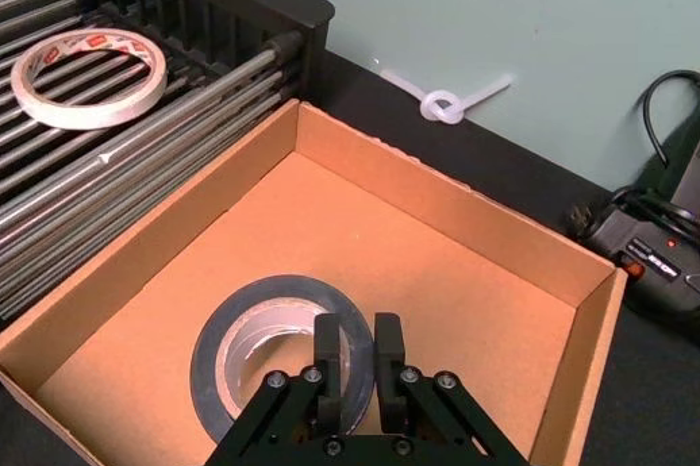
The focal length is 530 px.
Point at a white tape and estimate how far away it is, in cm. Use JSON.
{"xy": [72, 118], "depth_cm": 30.9}
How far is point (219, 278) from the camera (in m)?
0.270
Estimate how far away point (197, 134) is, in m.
0.260
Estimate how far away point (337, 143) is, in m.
0.318
